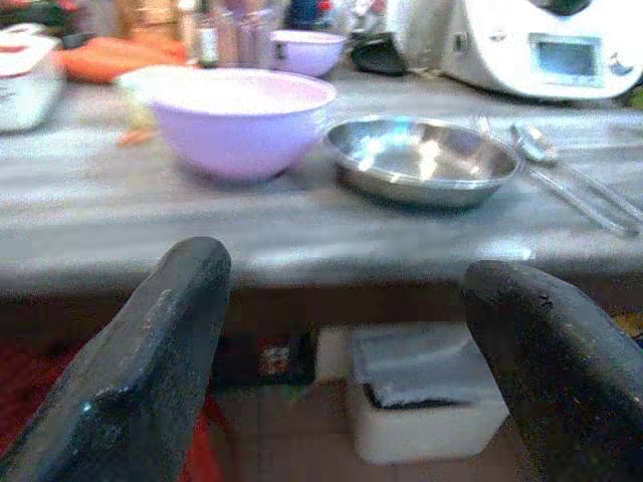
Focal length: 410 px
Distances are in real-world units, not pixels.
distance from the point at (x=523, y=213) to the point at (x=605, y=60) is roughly 50.2 centimetres
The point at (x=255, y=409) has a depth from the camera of 94.6 centimetres.
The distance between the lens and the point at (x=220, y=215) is 27.3 centimetres.
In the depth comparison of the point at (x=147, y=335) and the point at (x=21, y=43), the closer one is the point at (x=147, y=335).
